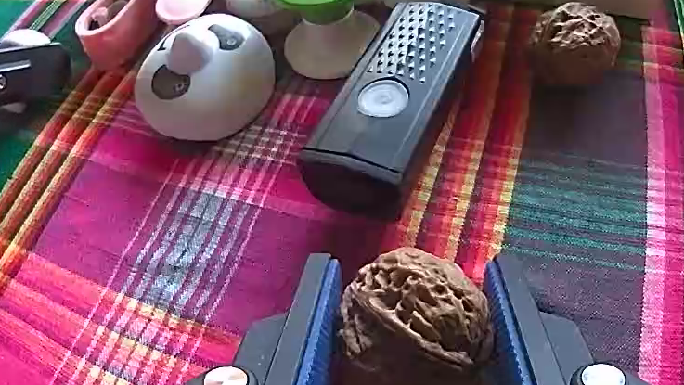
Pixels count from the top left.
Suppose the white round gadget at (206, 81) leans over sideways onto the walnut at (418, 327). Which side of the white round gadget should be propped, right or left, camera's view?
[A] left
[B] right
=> [B]
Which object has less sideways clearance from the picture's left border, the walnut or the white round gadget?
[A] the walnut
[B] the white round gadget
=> [B]
